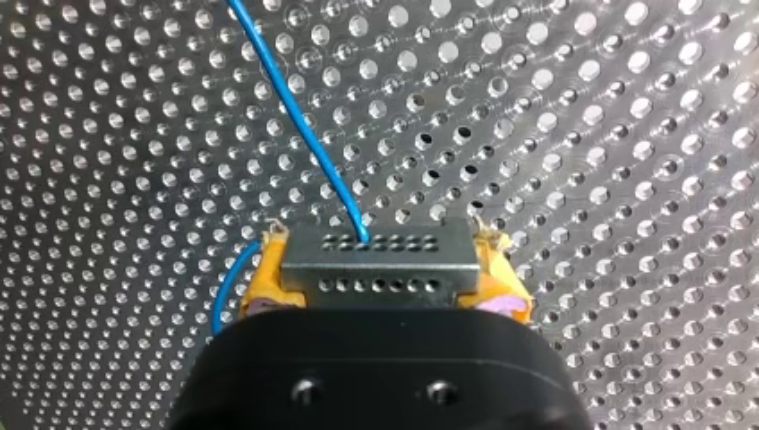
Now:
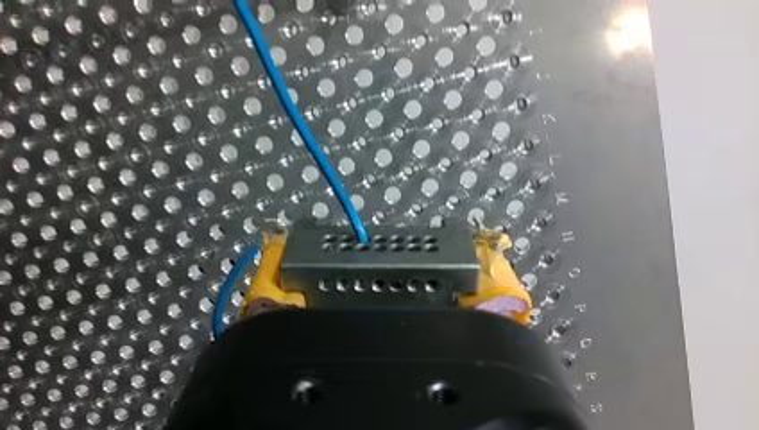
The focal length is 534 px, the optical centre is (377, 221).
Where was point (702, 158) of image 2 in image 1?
out of view
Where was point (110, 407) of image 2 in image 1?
hidden
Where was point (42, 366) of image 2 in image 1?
hidden
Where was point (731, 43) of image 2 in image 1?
out of view
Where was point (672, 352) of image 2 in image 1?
out of view
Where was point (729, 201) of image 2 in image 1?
out of view
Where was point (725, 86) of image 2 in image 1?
out of view
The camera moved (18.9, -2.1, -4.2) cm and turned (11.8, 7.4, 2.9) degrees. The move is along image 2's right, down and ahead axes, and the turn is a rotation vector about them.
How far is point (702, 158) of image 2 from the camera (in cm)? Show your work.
In image 1: out of view, so can't triangulate
Depth ≈ 26.9 cm
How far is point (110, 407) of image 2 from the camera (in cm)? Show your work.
In image 1: hidden, so can't triangulate
Depth ≈ 33.8 cm
